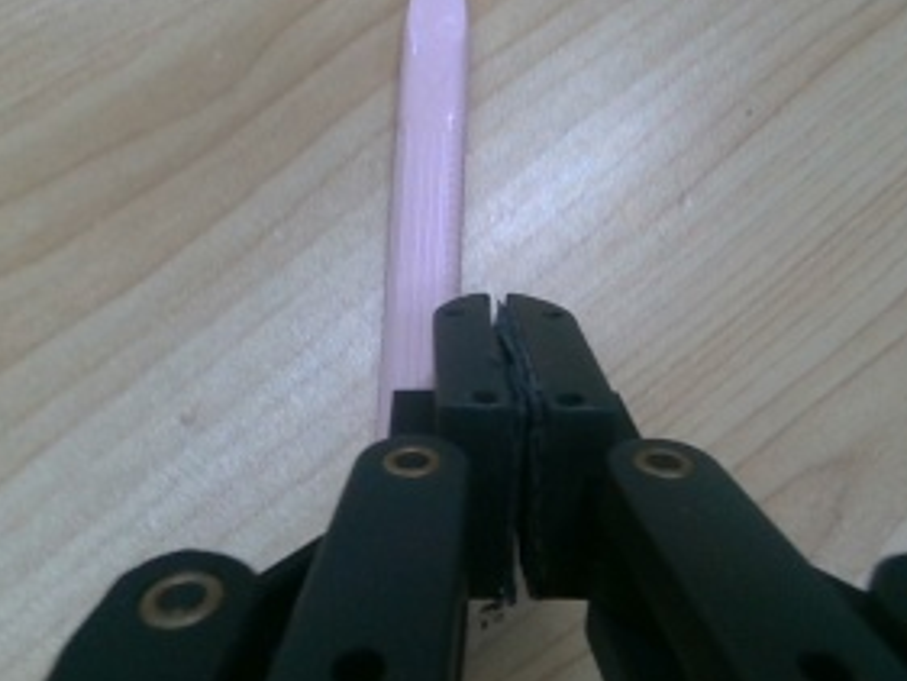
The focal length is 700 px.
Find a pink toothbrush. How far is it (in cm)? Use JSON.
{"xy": [421, 253], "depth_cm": 11.4}
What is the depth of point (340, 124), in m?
0.131
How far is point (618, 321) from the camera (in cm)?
12.6
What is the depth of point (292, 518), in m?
0.113
